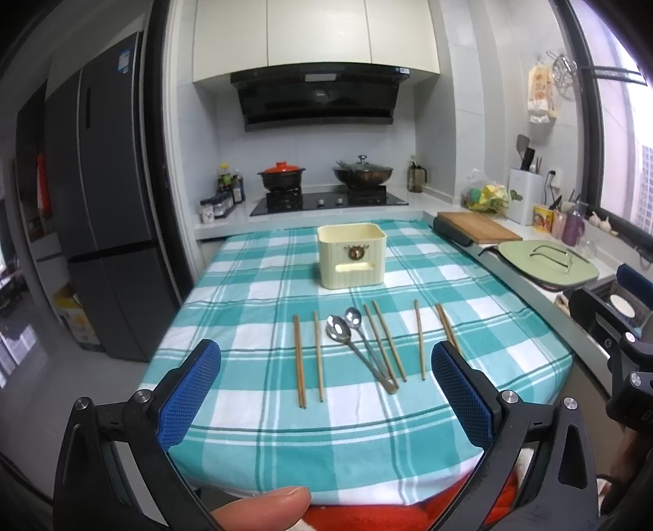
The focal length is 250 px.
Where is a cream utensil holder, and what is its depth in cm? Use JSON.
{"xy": [352, 251], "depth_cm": 58.1}
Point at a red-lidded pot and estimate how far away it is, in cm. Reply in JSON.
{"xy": [284, 176], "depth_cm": 117.3}
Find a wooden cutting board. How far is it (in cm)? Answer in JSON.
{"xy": [474, 225], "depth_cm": 78.7}
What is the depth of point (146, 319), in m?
1.115
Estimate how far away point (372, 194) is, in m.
1.253
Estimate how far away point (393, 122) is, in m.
1.381
